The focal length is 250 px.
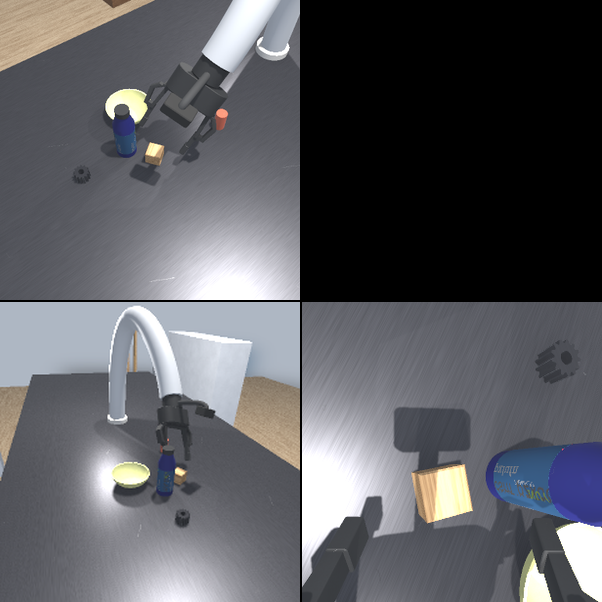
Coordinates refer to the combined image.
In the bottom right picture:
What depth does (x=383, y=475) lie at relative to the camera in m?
0.190

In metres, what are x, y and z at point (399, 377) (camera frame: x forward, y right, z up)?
(0.197, -0.041, 0.058)

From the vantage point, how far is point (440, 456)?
0.204 m

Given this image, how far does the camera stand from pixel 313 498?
175mm

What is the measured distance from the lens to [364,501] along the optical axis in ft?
0.606

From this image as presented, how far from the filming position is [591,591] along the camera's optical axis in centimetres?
23.0

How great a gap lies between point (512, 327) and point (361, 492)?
196 mm

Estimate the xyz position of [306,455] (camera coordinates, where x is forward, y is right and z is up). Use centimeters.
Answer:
(17.5, -10.0, -0.2)

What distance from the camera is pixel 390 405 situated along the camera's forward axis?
7.62 inches

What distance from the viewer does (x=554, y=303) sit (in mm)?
247

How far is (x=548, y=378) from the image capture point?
0.232m
